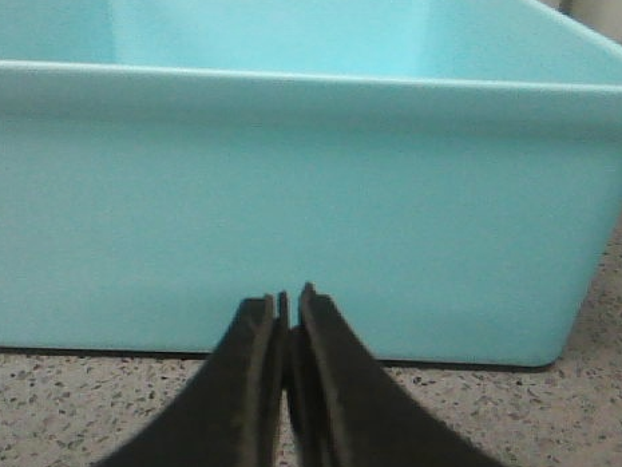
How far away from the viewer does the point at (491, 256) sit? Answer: 20.2cm from the camera.
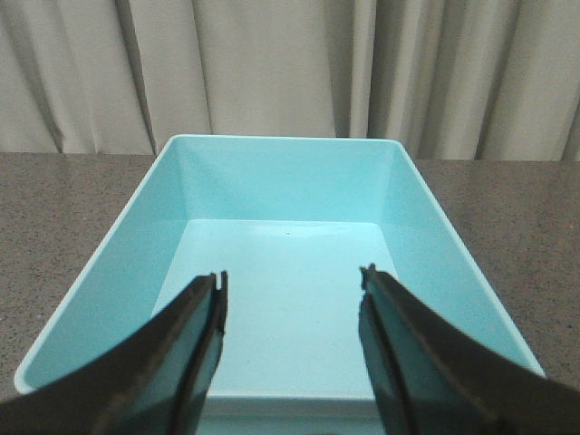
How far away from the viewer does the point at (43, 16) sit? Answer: 58.2cm from the camera.
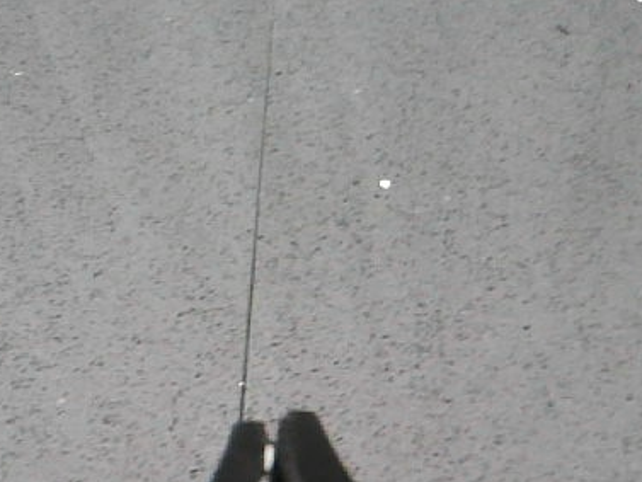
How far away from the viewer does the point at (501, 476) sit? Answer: 31.9cm from the camera.
